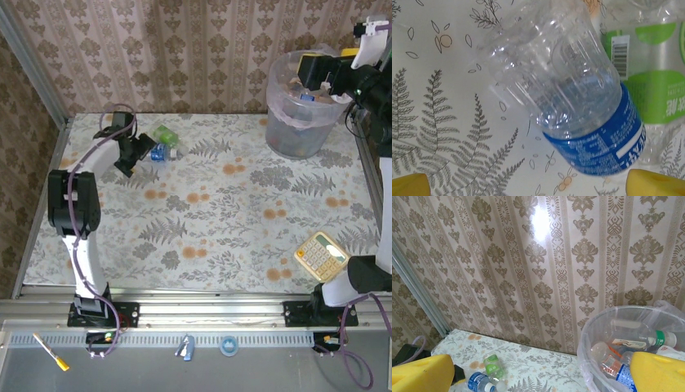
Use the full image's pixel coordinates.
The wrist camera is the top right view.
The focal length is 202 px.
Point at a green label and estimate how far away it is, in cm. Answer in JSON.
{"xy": [657, 76], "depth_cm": 14.1}
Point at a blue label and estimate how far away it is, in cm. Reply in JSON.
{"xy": [596, 145], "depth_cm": 11.7}
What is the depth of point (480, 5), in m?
0.130
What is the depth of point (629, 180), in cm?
9.2
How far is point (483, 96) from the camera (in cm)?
14.4
